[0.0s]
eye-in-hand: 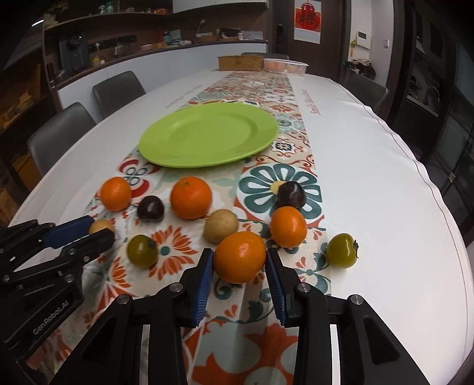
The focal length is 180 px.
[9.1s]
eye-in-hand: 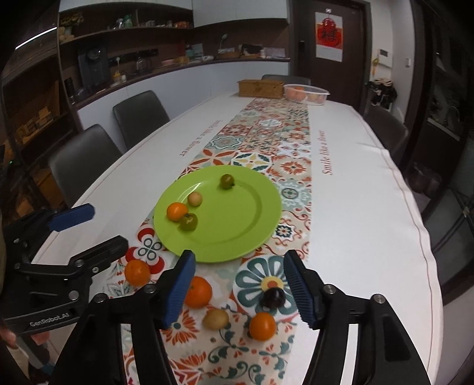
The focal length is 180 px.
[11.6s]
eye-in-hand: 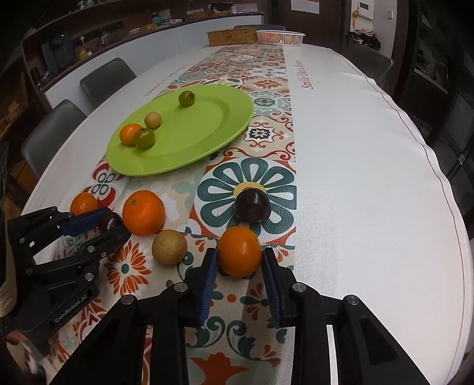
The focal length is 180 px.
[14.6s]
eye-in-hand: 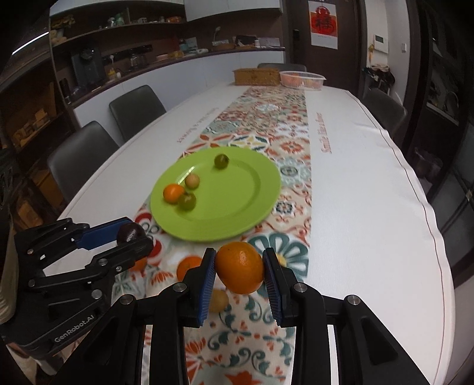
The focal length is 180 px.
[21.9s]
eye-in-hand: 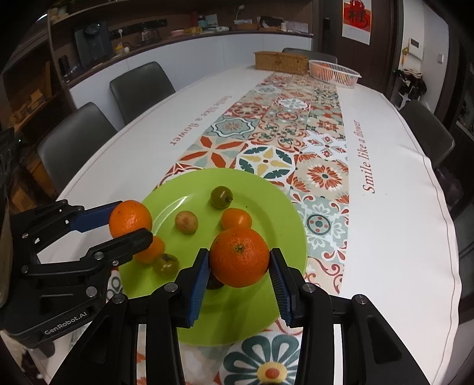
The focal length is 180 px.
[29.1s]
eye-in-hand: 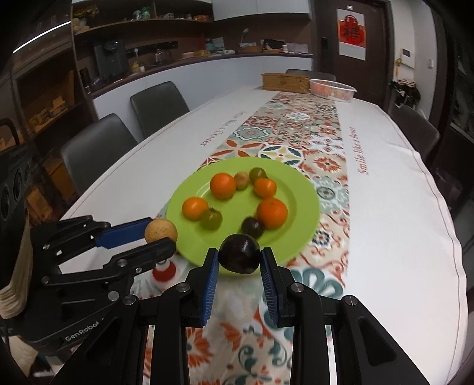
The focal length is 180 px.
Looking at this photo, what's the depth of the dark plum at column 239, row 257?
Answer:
111 mm
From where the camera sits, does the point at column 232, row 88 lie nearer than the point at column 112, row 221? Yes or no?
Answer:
no
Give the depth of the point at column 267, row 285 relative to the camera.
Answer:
91 mm
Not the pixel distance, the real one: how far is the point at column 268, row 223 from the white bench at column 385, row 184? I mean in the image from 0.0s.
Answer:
196 mm
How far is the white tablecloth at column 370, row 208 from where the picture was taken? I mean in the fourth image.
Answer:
252 mm
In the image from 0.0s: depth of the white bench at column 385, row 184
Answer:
204 mm
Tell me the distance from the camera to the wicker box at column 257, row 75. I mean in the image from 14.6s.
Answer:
835 mm
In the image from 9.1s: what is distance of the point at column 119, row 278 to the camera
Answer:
227 mm
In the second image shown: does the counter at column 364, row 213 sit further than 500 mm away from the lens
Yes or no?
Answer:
no
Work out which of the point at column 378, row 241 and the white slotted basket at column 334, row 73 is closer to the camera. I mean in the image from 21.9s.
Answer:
the point at column 378, row 241
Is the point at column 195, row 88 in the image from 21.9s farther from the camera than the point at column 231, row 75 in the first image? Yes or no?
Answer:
no
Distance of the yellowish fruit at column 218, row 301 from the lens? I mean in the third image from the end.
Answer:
167 mm
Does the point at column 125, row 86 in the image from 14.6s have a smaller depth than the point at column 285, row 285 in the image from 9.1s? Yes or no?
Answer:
no
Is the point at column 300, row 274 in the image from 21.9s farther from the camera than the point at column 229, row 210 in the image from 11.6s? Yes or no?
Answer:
no
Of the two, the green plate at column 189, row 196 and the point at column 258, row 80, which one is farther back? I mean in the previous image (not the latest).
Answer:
the point at column 258, row 80
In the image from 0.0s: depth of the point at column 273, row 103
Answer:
397 mm
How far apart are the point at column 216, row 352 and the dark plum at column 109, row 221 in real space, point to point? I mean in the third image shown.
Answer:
144 mm
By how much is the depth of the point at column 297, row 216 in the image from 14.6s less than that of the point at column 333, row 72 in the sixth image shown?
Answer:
1298 mm
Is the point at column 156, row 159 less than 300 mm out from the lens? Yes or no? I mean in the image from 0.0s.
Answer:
yes
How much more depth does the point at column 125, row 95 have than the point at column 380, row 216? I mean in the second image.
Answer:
571 mm
